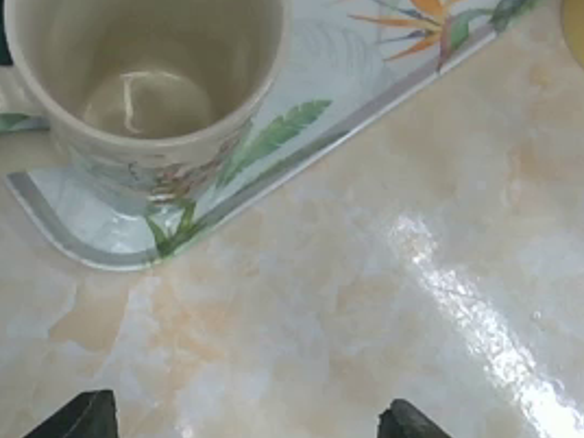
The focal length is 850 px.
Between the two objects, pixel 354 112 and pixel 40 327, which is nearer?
pixel 40 327

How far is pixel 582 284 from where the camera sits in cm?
43.7

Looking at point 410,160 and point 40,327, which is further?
point 410,160

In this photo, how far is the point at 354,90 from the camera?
0.438m

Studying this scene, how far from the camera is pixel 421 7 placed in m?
0.455

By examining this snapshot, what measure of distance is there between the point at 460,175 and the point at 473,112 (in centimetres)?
3.5

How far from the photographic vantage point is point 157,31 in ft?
1.213

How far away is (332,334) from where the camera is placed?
0.410 metres

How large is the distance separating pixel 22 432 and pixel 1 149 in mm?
133

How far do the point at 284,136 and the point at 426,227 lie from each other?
84mm

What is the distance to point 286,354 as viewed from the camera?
1.325ft

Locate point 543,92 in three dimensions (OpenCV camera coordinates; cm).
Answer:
(13.0, -6.4, 45.9)

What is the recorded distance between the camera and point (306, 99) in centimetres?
43.2

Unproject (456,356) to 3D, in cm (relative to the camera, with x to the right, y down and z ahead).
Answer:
(8.0, 6.7, 41.7)

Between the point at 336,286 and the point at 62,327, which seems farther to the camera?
the point at 336,286

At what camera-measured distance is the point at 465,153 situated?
0.444 meters

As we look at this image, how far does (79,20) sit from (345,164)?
0.156m

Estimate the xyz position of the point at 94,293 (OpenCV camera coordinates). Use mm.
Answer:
(-93, 35, 396)

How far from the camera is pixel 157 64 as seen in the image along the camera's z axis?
40.3 centimetres

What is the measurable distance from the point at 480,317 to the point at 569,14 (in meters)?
0.166

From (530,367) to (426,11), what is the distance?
188 mm
